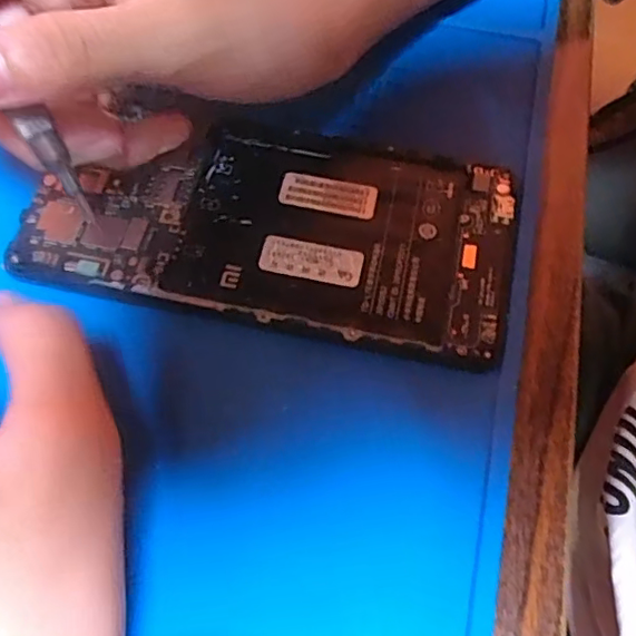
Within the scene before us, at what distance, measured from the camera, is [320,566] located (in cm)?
16.0

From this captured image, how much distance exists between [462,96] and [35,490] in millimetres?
191

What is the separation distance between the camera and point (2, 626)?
0.361ft

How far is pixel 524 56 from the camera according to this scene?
0.793 feet

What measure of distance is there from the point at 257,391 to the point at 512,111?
0.451 feet

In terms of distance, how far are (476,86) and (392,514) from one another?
15.7 cm

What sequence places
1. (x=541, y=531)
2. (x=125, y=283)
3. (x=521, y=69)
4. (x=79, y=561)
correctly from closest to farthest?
(x=79, y=561) < (x=541, y=531) < (x=125, y=283) < (x=521, y=69)

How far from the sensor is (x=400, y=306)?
0.614 feet

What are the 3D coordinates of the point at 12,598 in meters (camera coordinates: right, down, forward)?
(-0.054, 0.049, 0.112)

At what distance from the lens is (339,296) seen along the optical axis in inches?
7.41

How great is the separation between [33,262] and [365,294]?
0.10 m

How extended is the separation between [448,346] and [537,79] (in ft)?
0.39

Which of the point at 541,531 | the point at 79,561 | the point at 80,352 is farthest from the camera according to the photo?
the point at 541,531

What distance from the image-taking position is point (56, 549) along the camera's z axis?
118 mm

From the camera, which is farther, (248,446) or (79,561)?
(248,446)

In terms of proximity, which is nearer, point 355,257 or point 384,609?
point 384,609

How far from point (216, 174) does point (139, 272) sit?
0.04 metres

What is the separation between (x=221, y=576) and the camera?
0.515 feet

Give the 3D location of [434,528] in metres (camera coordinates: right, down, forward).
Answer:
(0.030, 0.054, 0.164)

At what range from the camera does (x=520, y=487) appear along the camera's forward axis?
0.17 m

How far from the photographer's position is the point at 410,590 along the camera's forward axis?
157 millimetres

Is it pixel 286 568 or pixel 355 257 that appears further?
pixel 355 257

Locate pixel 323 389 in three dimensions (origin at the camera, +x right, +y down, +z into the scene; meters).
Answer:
(0.002, 0.020, 0.179)
